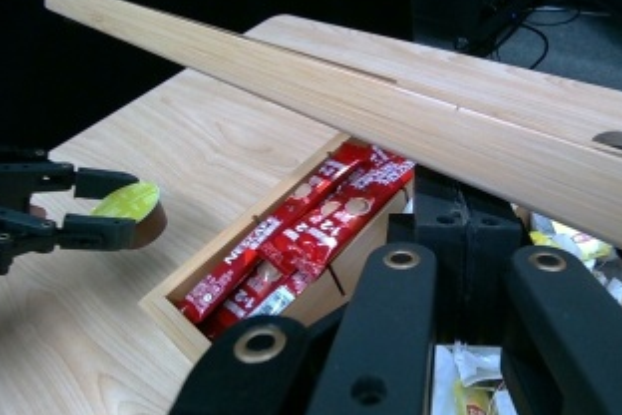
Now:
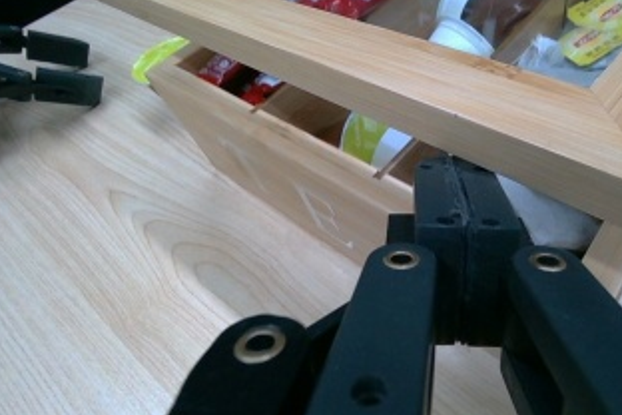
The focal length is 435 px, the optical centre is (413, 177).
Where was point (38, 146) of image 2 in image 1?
[36, 313]
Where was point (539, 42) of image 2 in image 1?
hidden
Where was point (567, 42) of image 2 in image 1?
hidden
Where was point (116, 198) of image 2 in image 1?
[105, 384]
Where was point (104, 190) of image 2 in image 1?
[94, 373]
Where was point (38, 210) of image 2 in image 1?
[30, 394]
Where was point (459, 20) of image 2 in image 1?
hidden
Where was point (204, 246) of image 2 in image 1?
out of view
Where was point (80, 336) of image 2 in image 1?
out of view
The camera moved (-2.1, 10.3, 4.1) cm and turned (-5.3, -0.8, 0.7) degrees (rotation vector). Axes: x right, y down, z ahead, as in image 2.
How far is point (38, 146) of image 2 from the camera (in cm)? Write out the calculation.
Match in image 1: (36, 313)
Lens distortion: small
Corrected for the turn = (36, 313) rotated by (5.3, 0.8, -0.7) degrees = (57, 273)
Parallax in y = 273 - 146 = 127 px
Pixels from centre = 273 - 177 = 96 px
Depth = (focal length · move down - pixels from centre · move ahead) / parallax = (435 · 10.3 - 96 · 4.1) / 127 = (4480.5 - 393.6) / 127 = 4086.9 / 127 = 32.2 cm
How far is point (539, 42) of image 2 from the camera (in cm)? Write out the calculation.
Match in image 1: hidden, so can't triangulate
Depth by eye ≈ 19.1 cm
